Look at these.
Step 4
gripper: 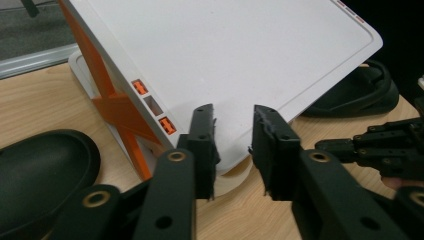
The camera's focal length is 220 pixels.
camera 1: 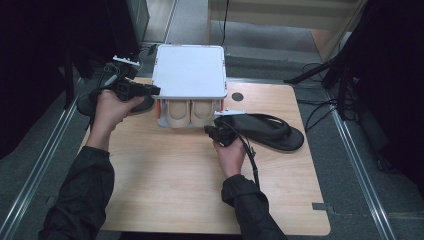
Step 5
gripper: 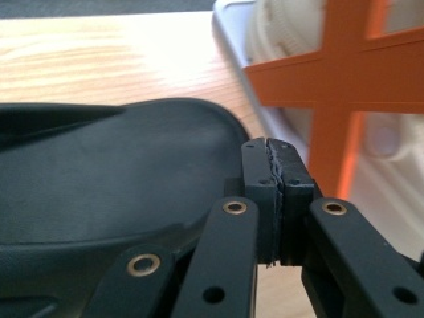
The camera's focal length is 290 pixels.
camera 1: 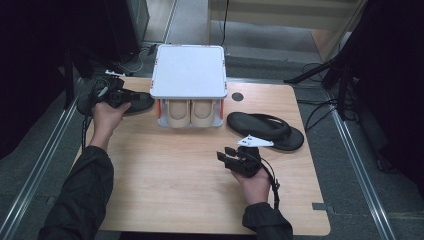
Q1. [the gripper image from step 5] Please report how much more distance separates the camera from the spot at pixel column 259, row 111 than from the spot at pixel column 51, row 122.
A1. 1.9 inches.

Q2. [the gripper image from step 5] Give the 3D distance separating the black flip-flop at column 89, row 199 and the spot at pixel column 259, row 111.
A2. 5.2 inches.

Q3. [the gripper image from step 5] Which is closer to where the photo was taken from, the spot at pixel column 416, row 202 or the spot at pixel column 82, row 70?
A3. The spot at pixel column 416, row 202.

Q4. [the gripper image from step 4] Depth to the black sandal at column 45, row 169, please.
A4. 8.4 inches.

